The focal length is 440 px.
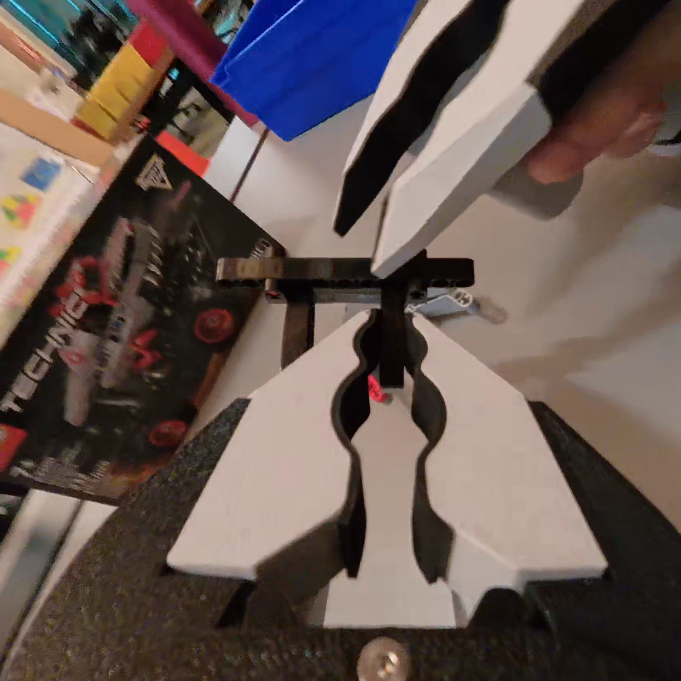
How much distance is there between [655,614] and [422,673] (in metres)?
0.03

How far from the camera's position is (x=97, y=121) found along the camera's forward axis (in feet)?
5.90

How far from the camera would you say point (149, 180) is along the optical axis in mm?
358

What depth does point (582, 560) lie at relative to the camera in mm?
60

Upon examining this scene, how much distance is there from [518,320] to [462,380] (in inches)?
5.26

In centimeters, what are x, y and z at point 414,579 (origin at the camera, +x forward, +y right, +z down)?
(18.7, 3.5, 10.7)

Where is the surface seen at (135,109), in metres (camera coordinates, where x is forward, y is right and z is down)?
(1.830, -0.749, -0.862)

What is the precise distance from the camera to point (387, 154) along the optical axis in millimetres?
161

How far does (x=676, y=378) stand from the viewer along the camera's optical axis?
154 millimetres

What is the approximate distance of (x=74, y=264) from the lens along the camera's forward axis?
333mm

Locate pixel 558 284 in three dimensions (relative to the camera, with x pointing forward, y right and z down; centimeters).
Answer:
(21.0, 11.1, -2.7)

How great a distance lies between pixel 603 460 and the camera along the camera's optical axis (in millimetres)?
76

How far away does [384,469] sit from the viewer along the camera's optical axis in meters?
0.23

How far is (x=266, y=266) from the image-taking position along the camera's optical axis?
0.15 m
